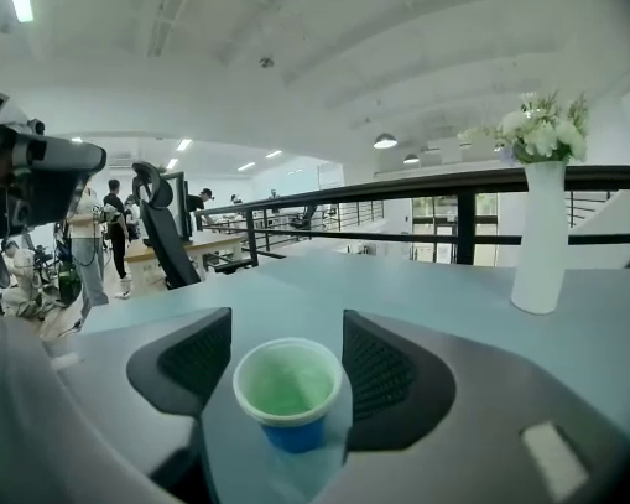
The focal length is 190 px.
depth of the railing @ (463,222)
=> The range from the camera to the railing @ (463,222) is 61.3 cm.
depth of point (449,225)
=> The range from the camera to point (449,225) is 664.0 cm.
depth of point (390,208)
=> The range from the camera to point (390,208) is 756.0 cm.
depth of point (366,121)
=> The range from the camera to point (366,121) is 452.8 cm.
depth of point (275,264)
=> The range from the camera to point (275,264) is 67.4 cm.
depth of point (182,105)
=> The range from the camera to point (182,105) is 192.4 cm.
